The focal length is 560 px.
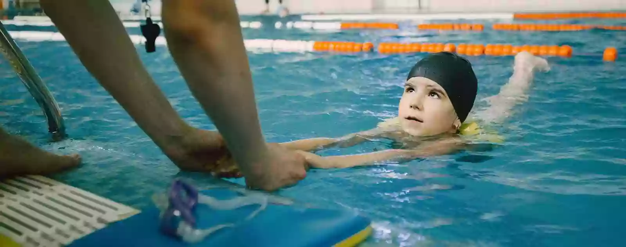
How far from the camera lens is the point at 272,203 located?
1.68 metres

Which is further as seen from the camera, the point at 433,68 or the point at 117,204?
the point at 433,68

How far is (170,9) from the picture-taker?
1336 mm

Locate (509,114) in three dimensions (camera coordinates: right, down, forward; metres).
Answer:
(1.24, -0.06, 3.55)

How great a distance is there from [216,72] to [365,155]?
4.23 feet

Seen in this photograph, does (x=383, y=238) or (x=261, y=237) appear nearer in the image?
(x=261, y=237)

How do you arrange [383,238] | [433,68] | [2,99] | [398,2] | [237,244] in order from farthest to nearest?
1. [398,2]
2. [2,99]
3. [433,68]
4. [383,238]
5. [237,244]

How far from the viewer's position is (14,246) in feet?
4.95

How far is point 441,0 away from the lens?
1270cm

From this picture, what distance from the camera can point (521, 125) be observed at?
331cm

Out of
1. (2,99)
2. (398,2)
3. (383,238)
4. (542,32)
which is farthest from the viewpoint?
(398,2)

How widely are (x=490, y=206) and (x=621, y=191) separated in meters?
0.57

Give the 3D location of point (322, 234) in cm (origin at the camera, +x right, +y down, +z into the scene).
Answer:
(3, 29, 145)

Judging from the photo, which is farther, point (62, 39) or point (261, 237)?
point (62, 39)

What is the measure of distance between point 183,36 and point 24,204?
923mm

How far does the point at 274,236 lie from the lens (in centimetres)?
144

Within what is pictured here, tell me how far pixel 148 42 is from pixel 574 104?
290 centimetres

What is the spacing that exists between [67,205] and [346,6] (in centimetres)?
1298

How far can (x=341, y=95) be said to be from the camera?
4.46 meters

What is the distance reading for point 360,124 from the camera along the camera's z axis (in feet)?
11.6

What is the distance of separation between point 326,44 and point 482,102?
3.43 metres

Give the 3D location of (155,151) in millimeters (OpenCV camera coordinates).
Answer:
(-813, 144, 2893)

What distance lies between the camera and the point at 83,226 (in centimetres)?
161
